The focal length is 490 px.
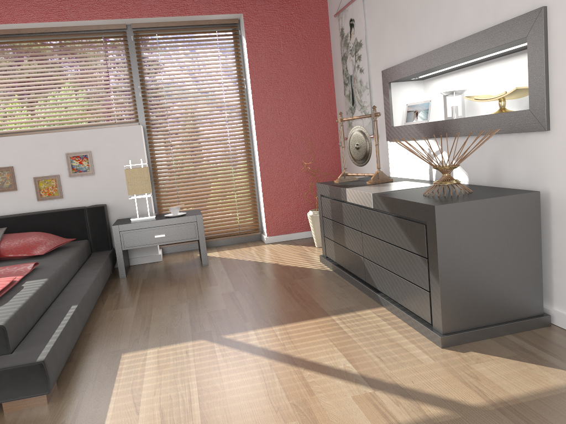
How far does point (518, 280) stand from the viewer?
2.14m

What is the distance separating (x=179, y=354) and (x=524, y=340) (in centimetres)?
152

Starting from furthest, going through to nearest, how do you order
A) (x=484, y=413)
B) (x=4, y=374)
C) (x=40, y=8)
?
1. (x=40, y=8)
2. (x=4, y=374)
3. (x=484, y=413)

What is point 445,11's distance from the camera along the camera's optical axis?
2728 millimetres

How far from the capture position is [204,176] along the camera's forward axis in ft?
15.2

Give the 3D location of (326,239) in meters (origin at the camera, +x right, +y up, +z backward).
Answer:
(0.32, -0.20, -3.57)

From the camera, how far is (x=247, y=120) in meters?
4.69

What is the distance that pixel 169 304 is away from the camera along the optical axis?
121 inches

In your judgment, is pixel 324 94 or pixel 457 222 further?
pixel 324 94

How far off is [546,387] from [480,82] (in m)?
1.85

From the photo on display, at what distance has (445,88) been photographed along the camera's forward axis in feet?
10.7

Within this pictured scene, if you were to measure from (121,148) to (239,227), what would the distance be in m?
1.32

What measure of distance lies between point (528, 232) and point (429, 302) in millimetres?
522

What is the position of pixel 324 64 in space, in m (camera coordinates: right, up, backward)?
(0.39, 1.38, -4.59)

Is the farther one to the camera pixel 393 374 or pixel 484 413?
pixel 393 374

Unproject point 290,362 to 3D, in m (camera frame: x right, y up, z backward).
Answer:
(0.03, -0.64, -2.08)

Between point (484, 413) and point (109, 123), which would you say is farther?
point (109, 123)

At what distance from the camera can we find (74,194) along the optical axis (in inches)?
163

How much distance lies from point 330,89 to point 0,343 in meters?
3.52

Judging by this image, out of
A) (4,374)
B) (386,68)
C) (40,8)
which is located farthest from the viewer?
(40,8)

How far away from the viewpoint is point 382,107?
12.1ft

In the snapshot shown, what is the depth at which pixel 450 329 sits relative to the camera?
2089 millimetres

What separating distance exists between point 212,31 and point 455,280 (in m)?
3.42
